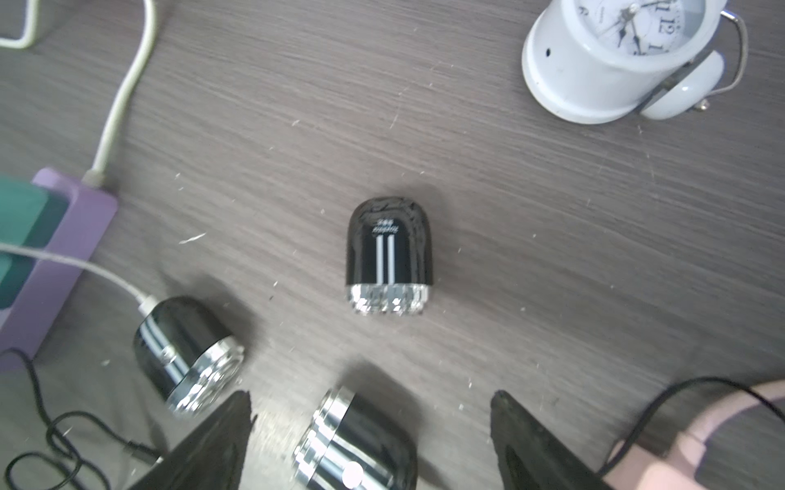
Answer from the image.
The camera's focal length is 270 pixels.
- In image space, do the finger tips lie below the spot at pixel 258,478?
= no
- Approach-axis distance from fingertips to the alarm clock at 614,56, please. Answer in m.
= 0.114
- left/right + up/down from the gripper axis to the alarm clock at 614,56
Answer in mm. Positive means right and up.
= [+125, +107]
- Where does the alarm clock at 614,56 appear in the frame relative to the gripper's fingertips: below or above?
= above
